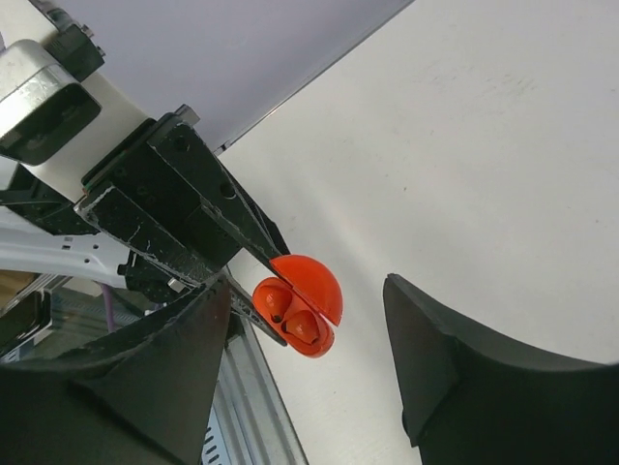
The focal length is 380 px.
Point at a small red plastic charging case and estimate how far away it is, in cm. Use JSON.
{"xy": [300, 304], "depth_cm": 18.9}
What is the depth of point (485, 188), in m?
0.449
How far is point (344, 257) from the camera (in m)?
0.492
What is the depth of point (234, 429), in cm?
46.2
